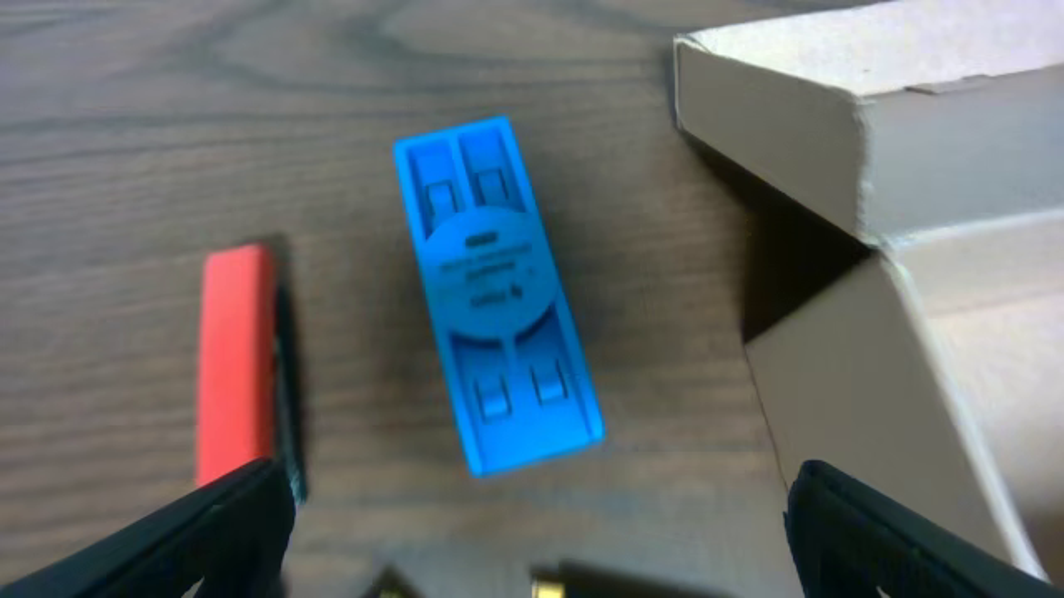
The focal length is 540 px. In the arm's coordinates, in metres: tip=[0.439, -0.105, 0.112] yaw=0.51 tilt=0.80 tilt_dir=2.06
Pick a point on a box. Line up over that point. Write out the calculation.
Box: at (933, 429)
Spot straight below the gripper: (526, 490)
Offset right in the image ≈ 0.098 m
Offset up in the image ≈ 0.014 m
Image right, in the arm's axes = (cos(yaw), sin(yaw)) = (cos(0.51), sin(0.51)) = (0.873, 0.488)
Image up, in the arm's axes = (-sin(yaw), cos(yaw)) = (-0.488, 0.873)
Move = offset right * image right + offset up * image up = 0.098 * (0.873, 0.488) + 0.014 * (-0.488, 0.873) = (0.079, 0.060) m
Goal = tip + move = (0.439, -0.105) + (0.079, 0.060) = (0.518, -0.045) m
Distance to move = sqrt(0.079^2 + 0.060^2) = 0.099 m
Already lined up (within 0.02 m)? 0.099 >= 0.02, so no
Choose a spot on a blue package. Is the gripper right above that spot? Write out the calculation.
Blue package: at (511, 354)
Spot straight below the gripper: (526, 490)
Offset right in the image ≈ -0.006 m
Offset up in the image ≈ 0.048 m
Image right, in the arm's axes = (cos(yaw), sin(yaw)) = (cos(0.51), sin(0.51)) = (0.873, 0.488)
Image up, in the arm's axes = (-sin(yaw), cos(yaw)) = (-0.488, 0.873)
Move = offset right * image right + offset up * image up = -0.006 * (0.873, 0.488) + 0.048 * (-0.488, 0.873) = (-0.029, 0.039) m
Goal = tip + move = (0.439, -0.105) + (-0.029, 0.039) = (0.410, -0.066) m
Distance to move = sqrt((-0.029)^2 + 0.039^2) = 0.049 m
Lined up (within 0.02 m)? 0.049 >= 0.02, so no
